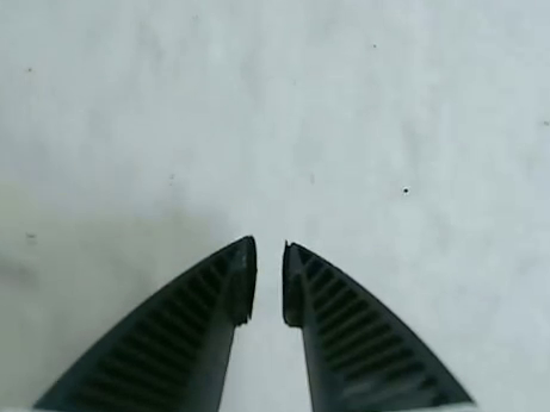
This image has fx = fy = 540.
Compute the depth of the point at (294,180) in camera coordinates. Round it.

0.19 m.

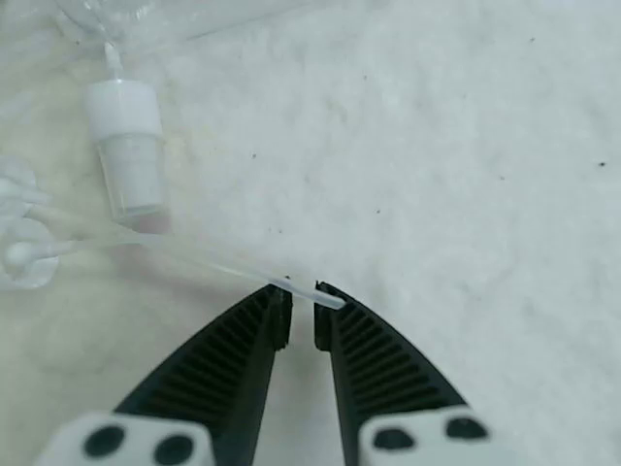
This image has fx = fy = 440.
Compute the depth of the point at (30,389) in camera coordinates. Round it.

0.18 m.

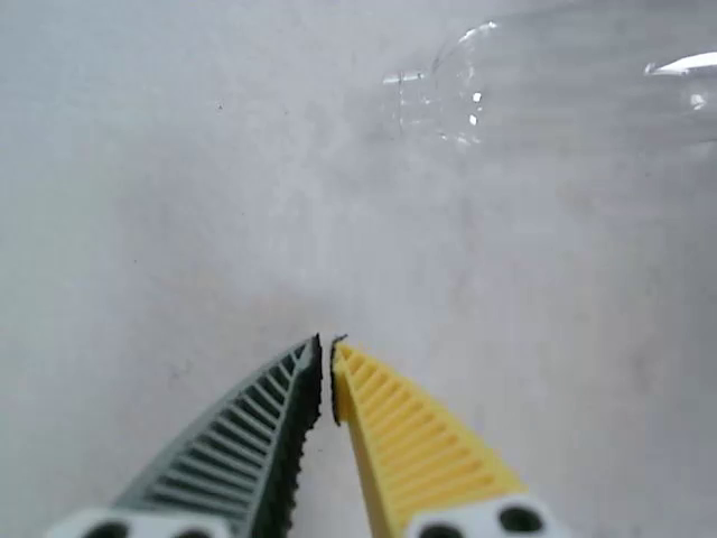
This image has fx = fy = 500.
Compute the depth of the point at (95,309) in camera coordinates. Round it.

0.19 m.

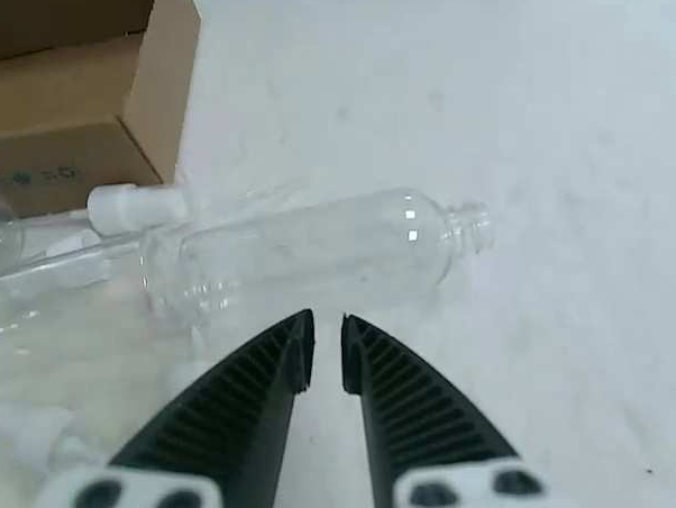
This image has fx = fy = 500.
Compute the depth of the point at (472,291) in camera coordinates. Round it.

0.22 m.

